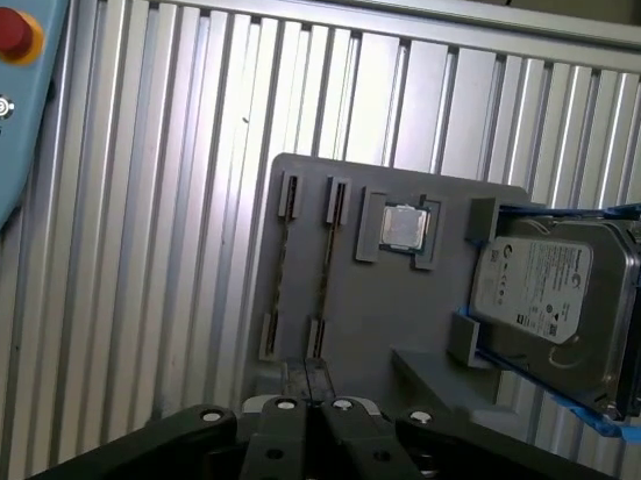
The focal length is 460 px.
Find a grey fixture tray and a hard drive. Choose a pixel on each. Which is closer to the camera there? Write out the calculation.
Grey fixture tray: at (368, 345), depth ≈ 36.9 cm
Hard drive: at (547, 292), depth ≈ 27.7 cm
Depths: 27.7 < 36.9
Answer: hard drive
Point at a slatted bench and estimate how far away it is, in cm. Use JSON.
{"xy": [164, 253], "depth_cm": 36.8}
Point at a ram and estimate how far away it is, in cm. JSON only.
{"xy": [329, 265], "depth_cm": 36.0}
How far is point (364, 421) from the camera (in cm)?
10.5
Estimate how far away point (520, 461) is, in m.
0.086
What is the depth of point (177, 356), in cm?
37.4
